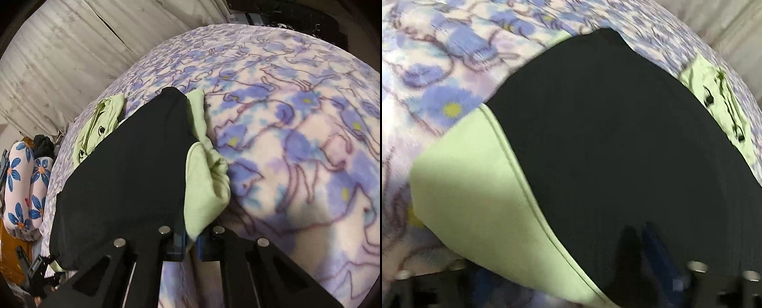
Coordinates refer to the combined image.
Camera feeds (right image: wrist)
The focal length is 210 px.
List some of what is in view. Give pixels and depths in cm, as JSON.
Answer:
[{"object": "green panel", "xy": [482, 192], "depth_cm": 8.7}]

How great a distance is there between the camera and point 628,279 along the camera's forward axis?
0.101 meters

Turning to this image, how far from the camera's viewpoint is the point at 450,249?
0.084 metres

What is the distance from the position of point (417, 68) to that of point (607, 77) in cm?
16.0

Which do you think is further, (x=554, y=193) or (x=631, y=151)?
(x=631, y=151)

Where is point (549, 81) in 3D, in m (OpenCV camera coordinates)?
(-0.016, -0.052, 0.139)

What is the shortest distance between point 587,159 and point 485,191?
0.063 m

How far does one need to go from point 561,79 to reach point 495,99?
0.178 feet

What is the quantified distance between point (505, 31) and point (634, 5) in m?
0.473

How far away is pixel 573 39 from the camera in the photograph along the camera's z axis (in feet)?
0.609

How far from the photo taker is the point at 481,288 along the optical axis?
0.082 meters

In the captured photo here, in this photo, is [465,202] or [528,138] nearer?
[465,202]

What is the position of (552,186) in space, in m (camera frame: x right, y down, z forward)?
(-0.010, 0.017, 0.108)

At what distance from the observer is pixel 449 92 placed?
12.2 centimetres

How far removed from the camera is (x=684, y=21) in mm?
916

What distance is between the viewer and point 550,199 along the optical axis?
0.104 m

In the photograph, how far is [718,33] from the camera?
33.30 inches
